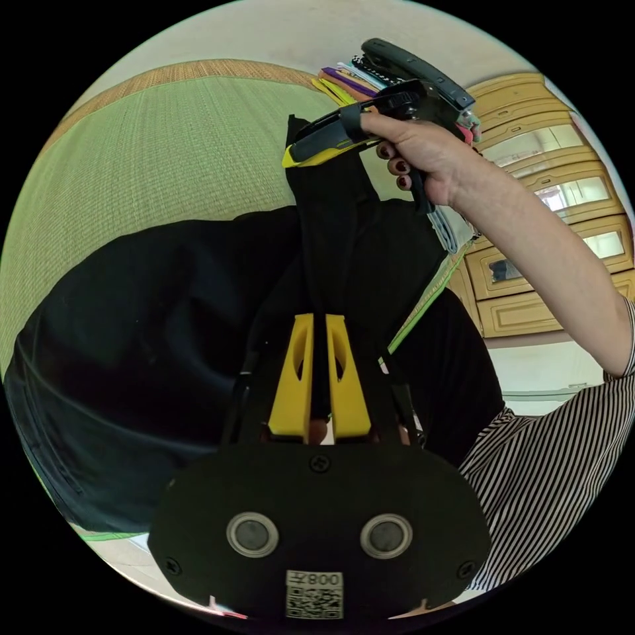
**Between pixel x=375, y=316 and pixel x=231, y=311, which is at greater depth?**
pixel x=375, y=316

**Okay, pixel x=256, y=264 versus pixel x=420, y=335: which one's closer to the camera?**
pixel x=256, y=264

**How far away does pixel x=425, y=261 sit from the point where this was shot (cm)? No need to be exact.**
about 44 centimeters

**camera to pixel x=249, y=210 distance pls
I need it in cm. No need to be exact.**
about 22 centimeters

**What's the camera's distance to pixel x=476, y=401 (cm)? No need to be exact.**
about 31 centimeters

